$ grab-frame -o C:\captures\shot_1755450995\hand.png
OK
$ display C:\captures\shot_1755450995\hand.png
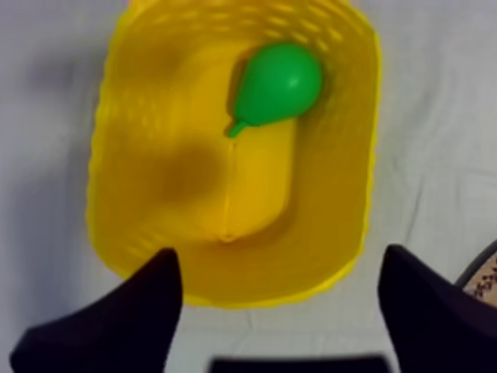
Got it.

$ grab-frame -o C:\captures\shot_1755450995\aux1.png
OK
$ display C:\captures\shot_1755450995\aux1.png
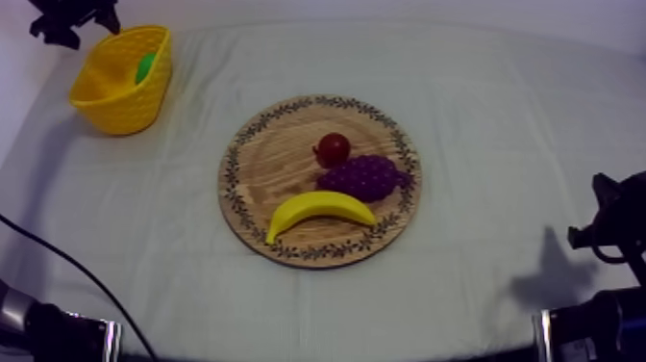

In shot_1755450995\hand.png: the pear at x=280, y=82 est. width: 7 cm
